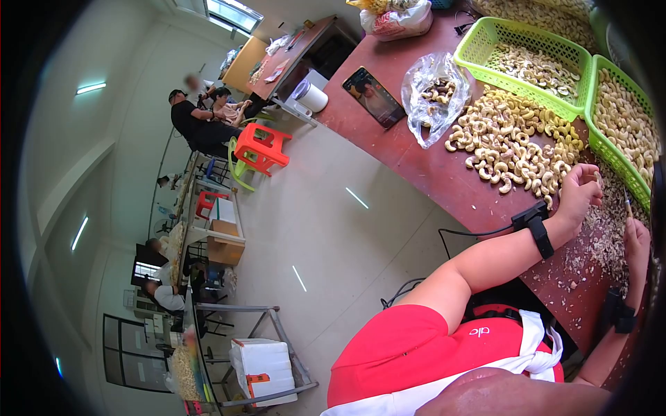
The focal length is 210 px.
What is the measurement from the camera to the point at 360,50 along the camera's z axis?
73.1 cm

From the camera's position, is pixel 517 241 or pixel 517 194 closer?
pixel 517 241

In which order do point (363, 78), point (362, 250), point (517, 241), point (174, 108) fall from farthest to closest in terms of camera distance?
point (174, 108) → point (362, 250) → point (363, 78) → point (517, 241)

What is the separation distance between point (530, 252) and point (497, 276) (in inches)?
2.48

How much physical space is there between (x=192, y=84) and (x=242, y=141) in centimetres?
168.3

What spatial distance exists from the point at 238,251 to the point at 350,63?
88.56 inches

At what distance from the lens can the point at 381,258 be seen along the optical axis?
1.065 metres

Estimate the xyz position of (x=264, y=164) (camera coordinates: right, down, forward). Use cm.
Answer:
(-79.5, -45.6, 203.6)

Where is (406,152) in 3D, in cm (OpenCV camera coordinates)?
(14.8, -13.2, 47.2)

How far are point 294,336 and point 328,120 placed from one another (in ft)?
4.574

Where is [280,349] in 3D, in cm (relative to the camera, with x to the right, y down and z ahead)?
(-40.7, 91.4, 113.2)

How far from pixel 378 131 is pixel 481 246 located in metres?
0.401

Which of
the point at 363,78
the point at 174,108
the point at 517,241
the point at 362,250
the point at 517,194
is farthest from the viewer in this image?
the point at 174,108

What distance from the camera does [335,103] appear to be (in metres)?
0.725

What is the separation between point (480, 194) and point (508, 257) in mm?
144

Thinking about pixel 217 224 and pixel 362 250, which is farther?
pixel 217 224

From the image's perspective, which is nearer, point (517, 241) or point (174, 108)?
point (517, 241)

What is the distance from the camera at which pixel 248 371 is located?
919 mm

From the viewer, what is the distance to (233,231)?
2.303 metres

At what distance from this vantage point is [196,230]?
175.6 centimetres

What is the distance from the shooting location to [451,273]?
0.282 m

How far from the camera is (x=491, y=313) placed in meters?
0.291

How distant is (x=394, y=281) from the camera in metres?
0.977
